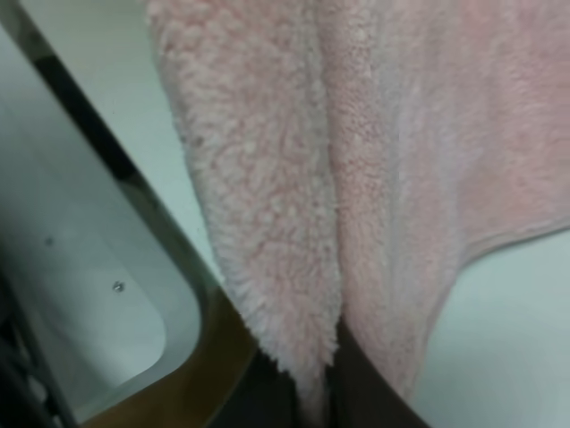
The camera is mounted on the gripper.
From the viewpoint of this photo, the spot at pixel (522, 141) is 10 in away.
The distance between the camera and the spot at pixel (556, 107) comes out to 10 in.
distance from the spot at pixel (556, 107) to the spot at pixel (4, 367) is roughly 14 in
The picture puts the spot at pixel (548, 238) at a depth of 11 in.
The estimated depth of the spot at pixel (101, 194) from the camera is 18 in.
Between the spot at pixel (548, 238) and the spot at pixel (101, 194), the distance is 13 in.
